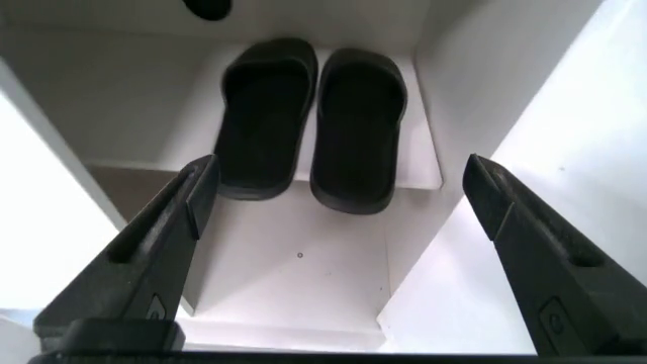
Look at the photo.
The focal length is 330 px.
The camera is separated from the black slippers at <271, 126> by 0.31 m.
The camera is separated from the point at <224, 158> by 0.30 m.
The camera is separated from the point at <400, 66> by 0.42 m.
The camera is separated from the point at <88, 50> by 0.39 m.
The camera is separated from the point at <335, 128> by 0.31 m.
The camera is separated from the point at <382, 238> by 0.52 m.
